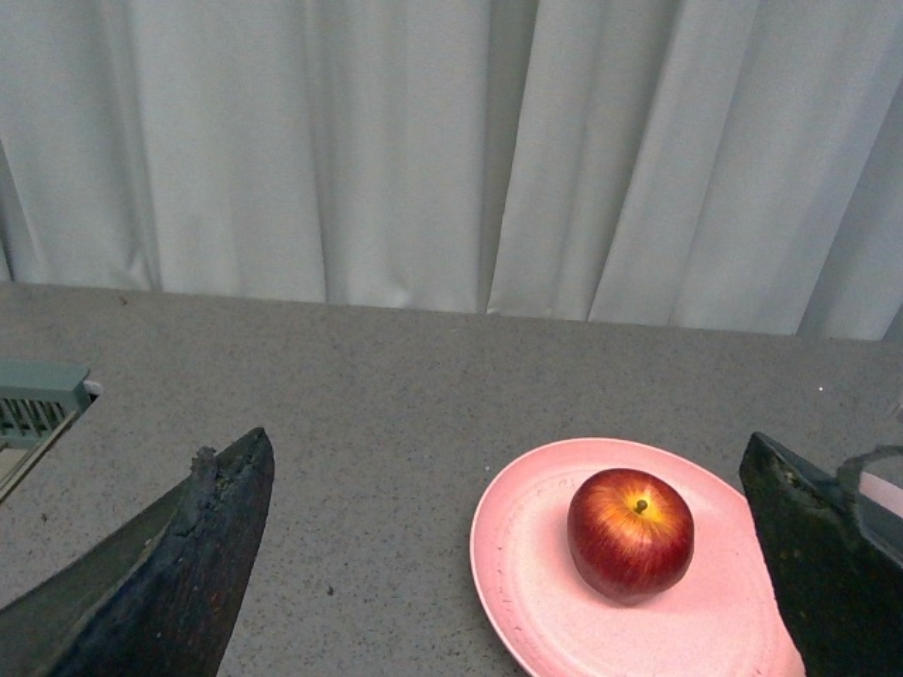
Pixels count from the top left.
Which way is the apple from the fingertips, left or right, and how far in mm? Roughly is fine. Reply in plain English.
It's 100 millimeters to the right.

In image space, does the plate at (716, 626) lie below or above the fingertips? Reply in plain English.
The plate at (716, 626) appears below the fingertips in the photo.

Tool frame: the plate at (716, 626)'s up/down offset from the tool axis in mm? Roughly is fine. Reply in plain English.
Approximately 270 millimeters down.

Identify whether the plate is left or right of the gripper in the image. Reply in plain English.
right

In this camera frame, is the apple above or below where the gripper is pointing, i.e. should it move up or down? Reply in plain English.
It's down.

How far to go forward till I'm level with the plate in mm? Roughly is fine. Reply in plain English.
Looks like 143 millimeters.

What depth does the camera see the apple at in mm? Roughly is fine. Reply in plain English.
Depth: 348 millimeters.

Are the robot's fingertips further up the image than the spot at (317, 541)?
Yes.

